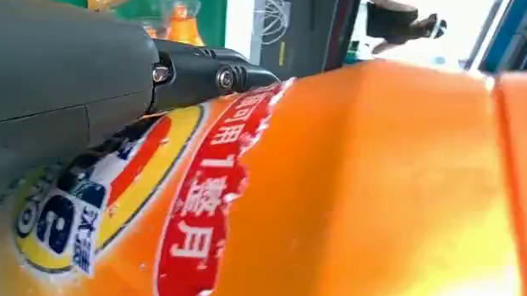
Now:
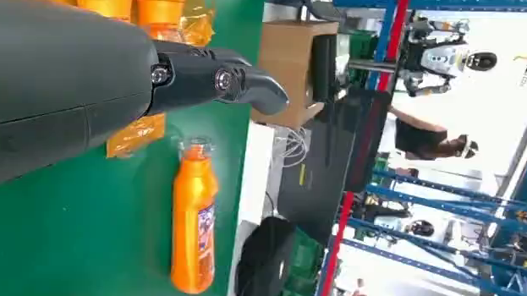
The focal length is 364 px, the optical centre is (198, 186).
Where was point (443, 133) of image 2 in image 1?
[414, 12]
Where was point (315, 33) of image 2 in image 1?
out of view
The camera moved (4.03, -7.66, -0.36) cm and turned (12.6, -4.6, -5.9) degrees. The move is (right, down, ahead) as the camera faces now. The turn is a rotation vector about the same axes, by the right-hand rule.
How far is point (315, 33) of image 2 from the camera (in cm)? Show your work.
In image 1: out of view, so can't triangulate
Depth by eye: about 64.6 cm
